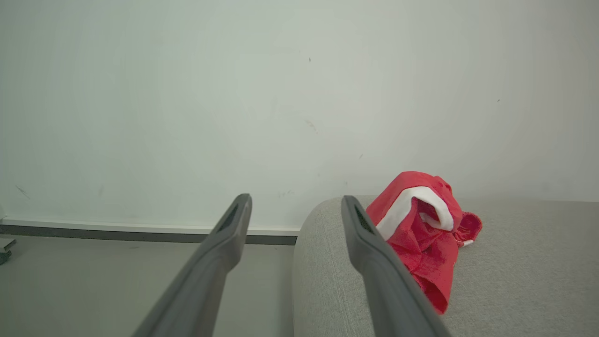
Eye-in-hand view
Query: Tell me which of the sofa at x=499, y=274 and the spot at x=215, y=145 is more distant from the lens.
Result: The spot at x=215, y=145 is further.
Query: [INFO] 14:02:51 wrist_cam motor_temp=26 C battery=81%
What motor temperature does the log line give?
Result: 26 C
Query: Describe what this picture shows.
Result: Two dark gripper fingers reach toward a crumpled red and white cloth lying on a grey upholstered surface, with a plain pale wall behind.
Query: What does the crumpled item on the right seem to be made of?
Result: It seems to be made of fabric.
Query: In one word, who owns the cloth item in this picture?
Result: Unknown
